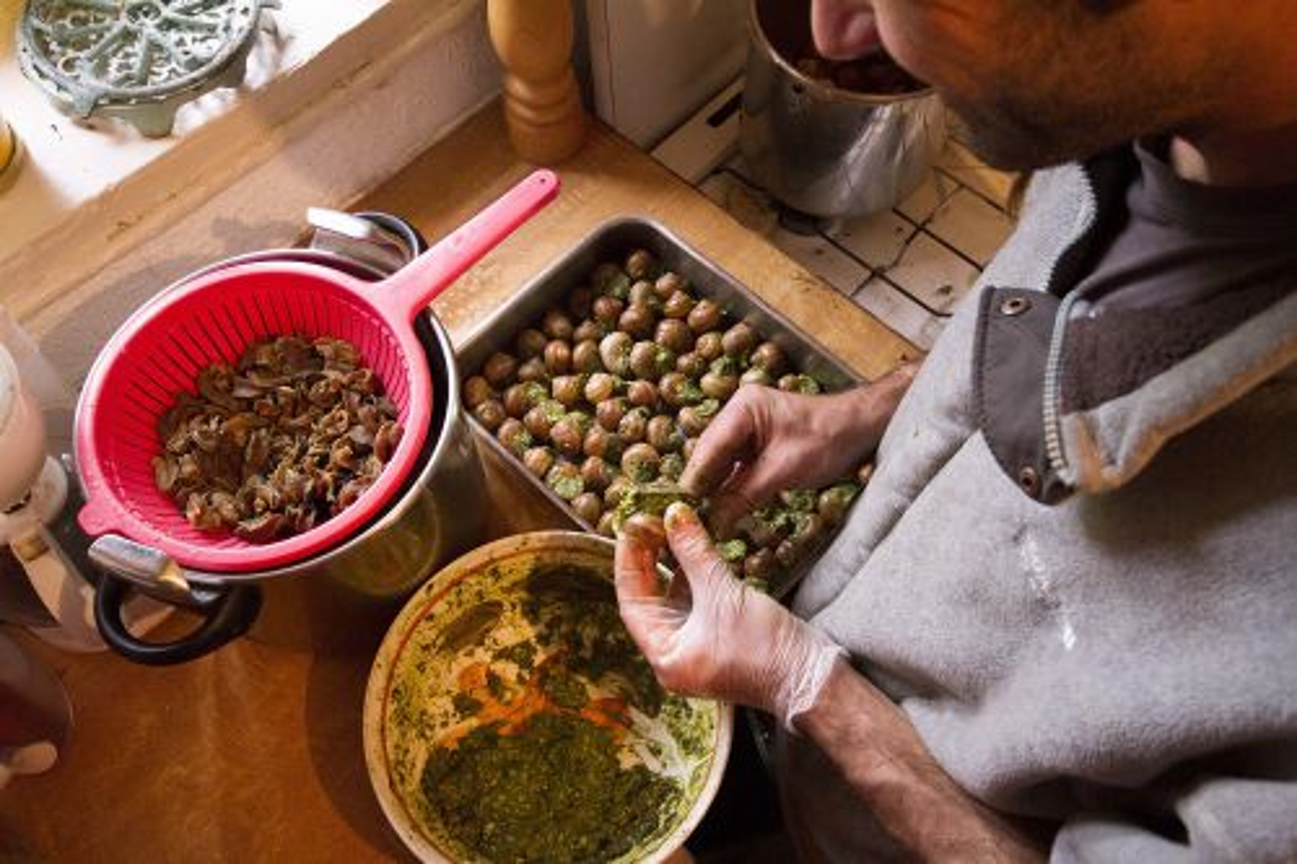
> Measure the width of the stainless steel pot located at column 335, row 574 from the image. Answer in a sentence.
Measured across, the stainless steel pot located at column 335, row 574 comes to 0.8 feet.
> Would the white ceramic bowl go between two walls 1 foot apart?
yep
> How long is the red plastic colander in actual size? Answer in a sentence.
The span of the red plastic colander along its longest direction is 1.2 feet.
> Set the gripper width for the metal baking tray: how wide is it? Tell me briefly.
The metal baking tray is roughly 0.8 feet across.
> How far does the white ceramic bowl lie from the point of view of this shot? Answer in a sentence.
The white ceramic bowl has a depth from the camera of 4.1 feet.
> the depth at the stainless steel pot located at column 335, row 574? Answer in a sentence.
The camera's distance to the stainless steel pot located at column 335, row 574 comes out to 3.6 feet.
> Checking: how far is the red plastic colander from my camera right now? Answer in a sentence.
The red plastic colander has a depth from the camera of 3.8 feet.
